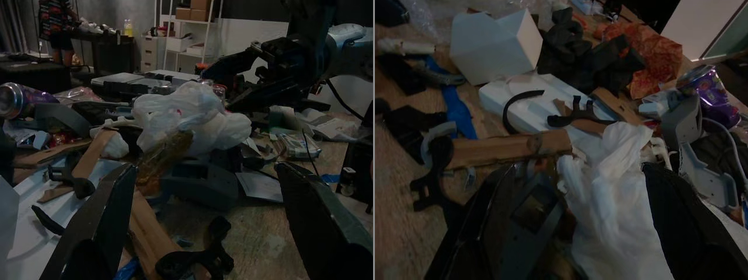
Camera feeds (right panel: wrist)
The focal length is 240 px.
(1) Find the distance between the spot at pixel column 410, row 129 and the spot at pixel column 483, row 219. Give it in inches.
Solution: ~8.4 inches
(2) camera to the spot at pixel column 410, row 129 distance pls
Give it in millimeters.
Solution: The camera is 238 millimeters from the spot at pixel column 410, row 129.
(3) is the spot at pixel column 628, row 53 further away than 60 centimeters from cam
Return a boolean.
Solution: False
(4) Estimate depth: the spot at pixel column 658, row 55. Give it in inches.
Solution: Estimated at 13.9 inches.
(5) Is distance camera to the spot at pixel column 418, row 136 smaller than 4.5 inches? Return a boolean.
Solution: False
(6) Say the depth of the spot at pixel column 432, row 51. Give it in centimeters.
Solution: It's roughly 31.3 centimeters from the lens.
